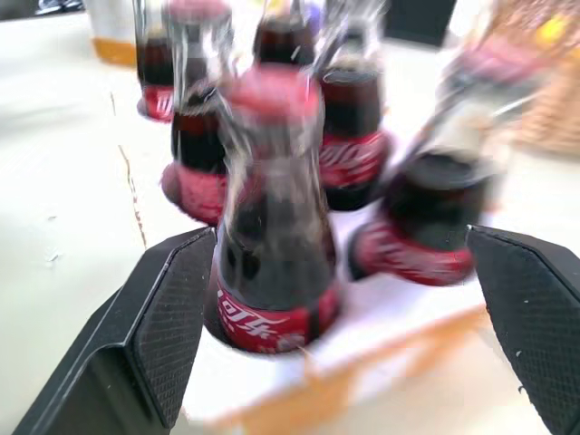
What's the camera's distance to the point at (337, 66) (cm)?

About 18.3 centimetres.

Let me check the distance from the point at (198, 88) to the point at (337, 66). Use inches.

About 2.8 inches.

